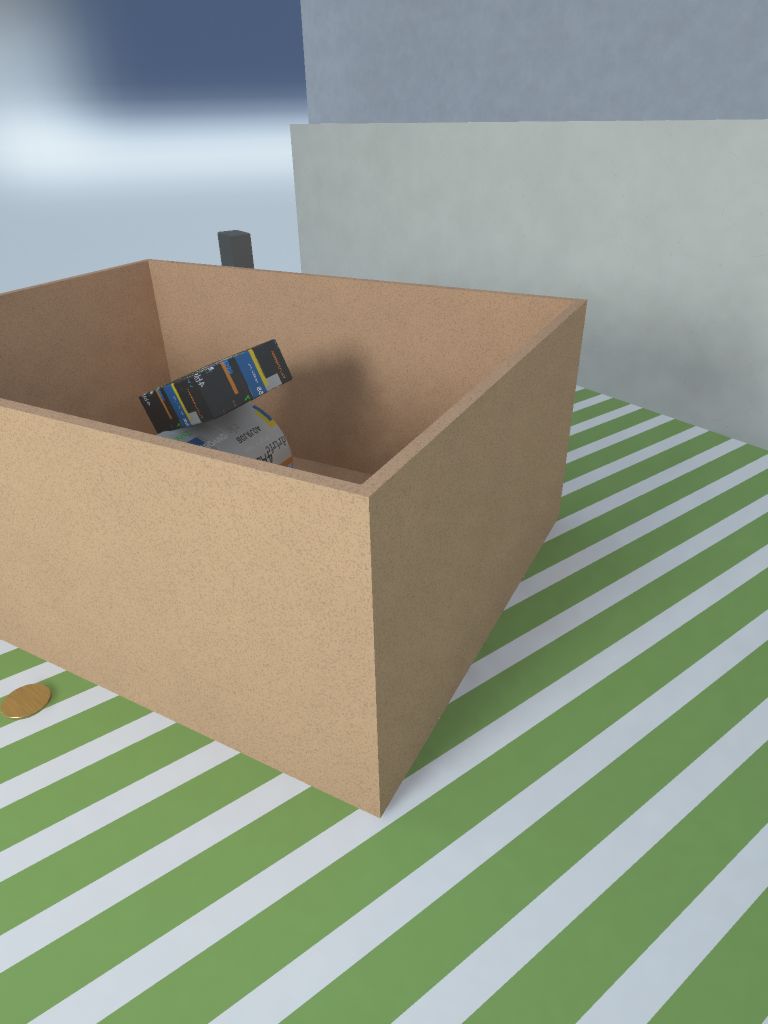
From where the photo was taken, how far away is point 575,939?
262mm

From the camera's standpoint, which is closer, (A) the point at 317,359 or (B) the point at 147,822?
(B) the point at 147,822

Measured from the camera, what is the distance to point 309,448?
2.028ft

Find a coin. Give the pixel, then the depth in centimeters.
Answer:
(26, 701), 37.2 centimeters

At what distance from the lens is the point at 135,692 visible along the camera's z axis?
0.37 meters

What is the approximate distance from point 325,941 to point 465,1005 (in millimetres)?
57

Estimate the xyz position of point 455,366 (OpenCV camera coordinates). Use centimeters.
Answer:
(5.4, -11.1, 50.9)

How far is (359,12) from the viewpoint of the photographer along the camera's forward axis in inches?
170.98

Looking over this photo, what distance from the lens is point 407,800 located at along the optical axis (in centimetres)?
31.6

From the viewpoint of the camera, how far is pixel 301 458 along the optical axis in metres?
0.63

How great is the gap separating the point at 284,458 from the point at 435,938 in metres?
0.34

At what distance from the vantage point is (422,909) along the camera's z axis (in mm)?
273

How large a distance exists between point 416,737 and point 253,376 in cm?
25.3

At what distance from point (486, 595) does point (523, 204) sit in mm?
738

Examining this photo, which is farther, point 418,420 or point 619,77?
point 619,77

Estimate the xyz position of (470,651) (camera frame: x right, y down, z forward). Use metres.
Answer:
(0.050, 0.080, 0.384)

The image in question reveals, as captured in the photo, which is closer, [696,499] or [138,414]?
[696,499]

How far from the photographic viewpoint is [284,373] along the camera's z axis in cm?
46.0
